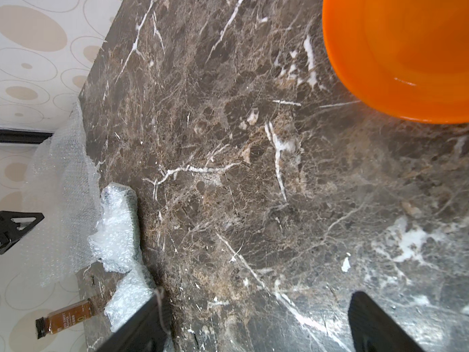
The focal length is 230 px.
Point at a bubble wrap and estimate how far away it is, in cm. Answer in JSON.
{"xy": [114, 241], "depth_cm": 37.8}
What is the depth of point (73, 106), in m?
0.683
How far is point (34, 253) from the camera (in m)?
0.688
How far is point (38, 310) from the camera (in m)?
0.661
